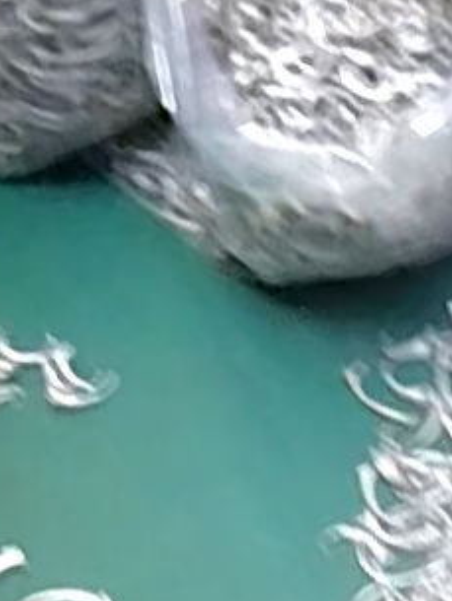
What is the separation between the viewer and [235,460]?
36.9cm

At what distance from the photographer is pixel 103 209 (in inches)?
17.47

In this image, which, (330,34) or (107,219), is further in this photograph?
(107,219)

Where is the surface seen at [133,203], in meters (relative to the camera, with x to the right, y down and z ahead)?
(-0.037, -0.038, 0.442)

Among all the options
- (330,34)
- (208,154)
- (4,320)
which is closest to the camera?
(208,154)

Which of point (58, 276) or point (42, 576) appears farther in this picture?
point (58, 276)

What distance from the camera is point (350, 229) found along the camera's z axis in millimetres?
335

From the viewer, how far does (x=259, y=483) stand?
362 mm

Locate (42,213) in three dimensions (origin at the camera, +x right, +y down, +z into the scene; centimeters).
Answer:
(-7.4, -3.5, 44.7)

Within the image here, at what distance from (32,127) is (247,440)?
144 millimetres

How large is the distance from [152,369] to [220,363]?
2.4 centimetres

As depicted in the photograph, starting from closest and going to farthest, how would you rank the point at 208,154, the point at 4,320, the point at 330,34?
the point at 208,154 < the point at 330,34 < the point at 4,320

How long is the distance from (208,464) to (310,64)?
0.136 metres

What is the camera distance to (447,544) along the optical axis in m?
0.342

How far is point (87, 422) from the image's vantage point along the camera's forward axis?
1.253 feet

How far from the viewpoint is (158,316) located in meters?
0.407

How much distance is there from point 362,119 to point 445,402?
3.98 inches

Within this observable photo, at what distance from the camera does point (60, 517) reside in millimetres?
359

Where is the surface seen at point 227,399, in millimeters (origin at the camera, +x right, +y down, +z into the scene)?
(1, 34, 384)

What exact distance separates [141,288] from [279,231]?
78 millimetres

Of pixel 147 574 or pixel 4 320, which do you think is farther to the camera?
pixel 4 320

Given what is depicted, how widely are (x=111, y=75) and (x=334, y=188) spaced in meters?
0.108

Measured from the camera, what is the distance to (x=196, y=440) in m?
0.374
